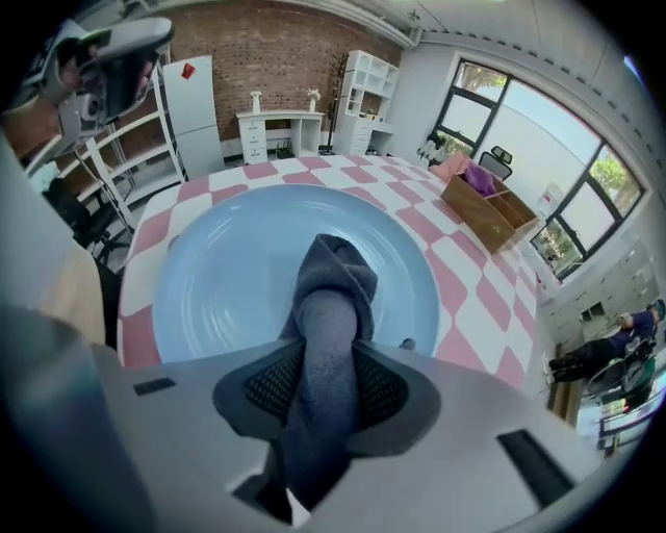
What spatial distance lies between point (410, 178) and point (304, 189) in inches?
13.69

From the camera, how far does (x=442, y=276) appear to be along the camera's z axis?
7.27 inches

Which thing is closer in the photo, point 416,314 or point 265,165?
point 416,314

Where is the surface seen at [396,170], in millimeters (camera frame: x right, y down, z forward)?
(193, -271, 400)

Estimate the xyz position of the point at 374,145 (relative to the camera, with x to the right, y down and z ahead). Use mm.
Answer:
(951, -2594, 2924)

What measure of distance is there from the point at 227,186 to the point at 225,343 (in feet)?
0.86

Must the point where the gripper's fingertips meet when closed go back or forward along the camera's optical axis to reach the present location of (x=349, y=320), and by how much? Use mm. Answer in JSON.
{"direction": "back", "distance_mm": 25}

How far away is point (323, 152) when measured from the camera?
101.84 inches

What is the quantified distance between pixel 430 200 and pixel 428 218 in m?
0.09

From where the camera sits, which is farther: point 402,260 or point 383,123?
point 383,123

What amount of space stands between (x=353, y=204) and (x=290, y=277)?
0.396ft

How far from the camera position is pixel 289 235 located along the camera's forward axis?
17.9 cm

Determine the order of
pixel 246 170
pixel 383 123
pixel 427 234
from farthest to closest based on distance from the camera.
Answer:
pixel 383 123, pixel 246 170, pixel 427 234

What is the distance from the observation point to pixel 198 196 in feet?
0.71

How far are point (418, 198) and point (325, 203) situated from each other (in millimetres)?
245

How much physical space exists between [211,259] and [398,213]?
276 millimetres

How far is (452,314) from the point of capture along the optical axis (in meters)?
0.15

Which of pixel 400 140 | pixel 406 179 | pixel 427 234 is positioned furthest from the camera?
pixel 400 140

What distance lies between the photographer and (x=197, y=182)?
242mm

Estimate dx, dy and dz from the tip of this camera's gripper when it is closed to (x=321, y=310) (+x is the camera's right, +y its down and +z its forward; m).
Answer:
(0.002, -0.028, -0.026)

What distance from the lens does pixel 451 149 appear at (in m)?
2.17

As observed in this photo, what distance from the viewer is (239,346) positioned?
110 millimetres

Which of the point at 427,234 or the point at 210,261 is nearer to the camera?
the point at 210,261

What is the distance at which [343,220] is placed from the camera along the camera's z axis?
0.19 metres

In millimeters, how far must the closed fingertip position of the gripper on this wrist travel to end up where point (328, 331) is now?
33

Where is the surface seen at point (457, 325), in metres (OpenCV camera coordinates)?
(0.145, 0.072, 0.145)

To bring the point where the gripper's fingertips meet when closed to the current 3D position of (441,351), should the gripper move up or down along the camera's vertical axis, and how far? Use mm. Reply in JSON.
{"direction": "down", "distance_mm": 36}
